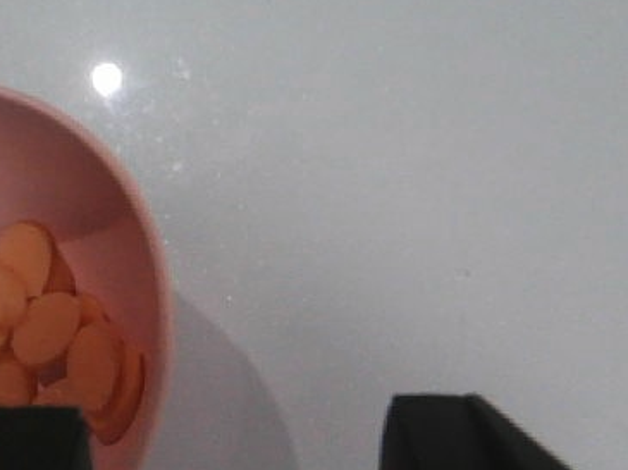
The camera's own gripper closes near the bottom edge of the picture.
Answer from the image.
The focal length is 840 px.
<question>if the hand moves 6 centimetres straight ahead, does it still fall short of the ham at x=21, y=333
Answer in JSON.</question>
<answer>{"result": true}</answer>
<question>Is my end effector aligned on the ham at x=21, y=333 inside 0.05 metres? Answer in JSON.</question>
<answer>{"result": false}</answer>
